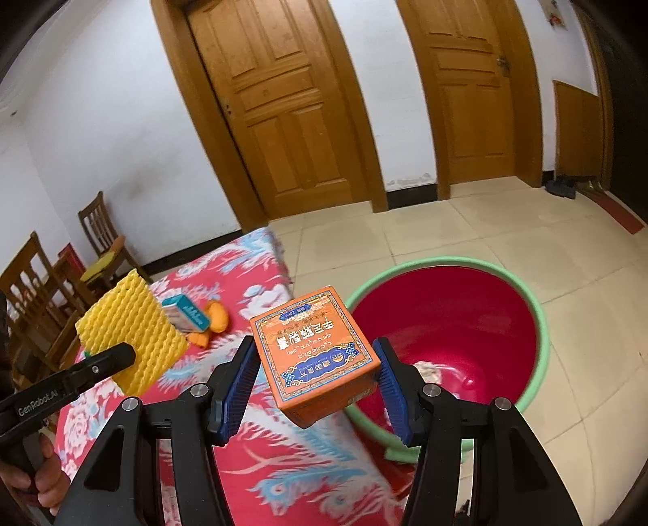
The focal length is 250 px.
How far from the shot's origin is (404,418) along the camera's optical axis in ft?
0.22

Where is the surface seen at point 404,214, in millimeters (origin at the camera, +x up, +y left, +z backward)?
(381, -526, -1433)

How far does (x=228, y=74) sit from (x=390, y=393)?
73.69 inches

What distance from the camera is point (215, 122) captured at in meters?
1.27

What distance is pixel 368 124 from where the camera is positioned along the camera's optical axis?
118.1 cm

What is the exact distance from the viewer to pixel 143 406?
0.207 ft

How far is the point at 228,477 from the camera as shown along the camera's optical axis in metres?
0.15

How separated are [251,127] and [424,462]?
1.81 meters

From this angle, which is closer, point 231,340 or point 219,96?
point 231,340

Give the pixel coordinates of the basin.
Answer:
(543, 324)

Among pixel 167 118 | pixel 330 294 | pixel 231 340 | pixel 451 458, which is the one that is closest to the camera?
pixel 451 458

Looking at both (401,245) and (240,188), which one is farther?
(240,188)

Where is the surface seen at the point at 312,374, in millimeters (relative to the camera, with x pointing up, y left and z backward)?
(-37, 2, -91)

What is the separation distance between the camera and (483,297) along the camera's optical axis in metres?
0.28

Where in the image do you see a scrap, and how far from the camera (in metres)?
(429, 370), 0.400 metres

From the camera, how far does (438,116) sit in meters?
1.11

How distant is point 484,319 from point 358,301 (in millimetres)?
194

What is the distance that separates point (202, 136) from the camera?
122.5 cm

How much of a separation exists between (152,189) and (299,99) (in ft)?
3.88
